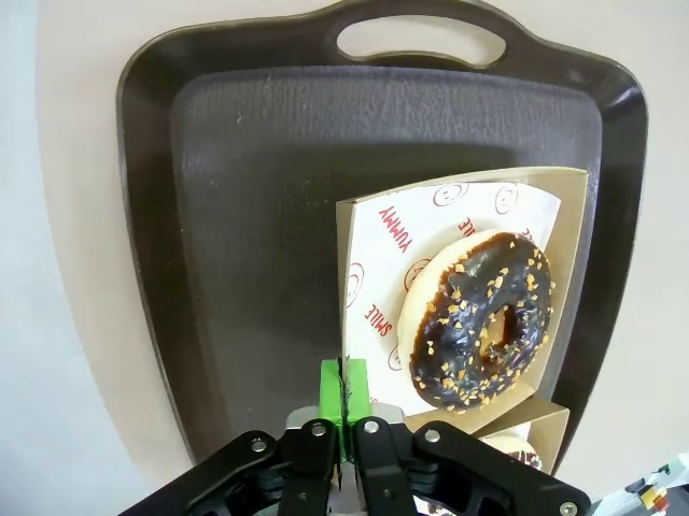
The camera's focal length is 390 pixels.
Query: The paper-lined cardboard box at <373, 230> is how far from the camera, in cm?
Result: Roughly 14 cm from the viewpoint.
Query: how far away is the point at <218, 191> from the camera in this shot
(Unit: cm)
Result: Approximately 19 cm.
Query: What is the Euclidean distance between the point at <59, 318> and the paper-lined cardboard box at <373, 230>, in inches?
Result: Estimated: 8 in.
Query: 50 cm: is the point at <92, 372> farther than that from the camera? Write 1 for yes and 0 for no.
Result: 0
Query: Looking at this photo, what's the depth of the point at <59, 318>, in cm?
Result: Looks like 20 cm.
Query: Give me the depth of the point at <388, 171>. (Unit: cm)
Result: Around 19 cm.
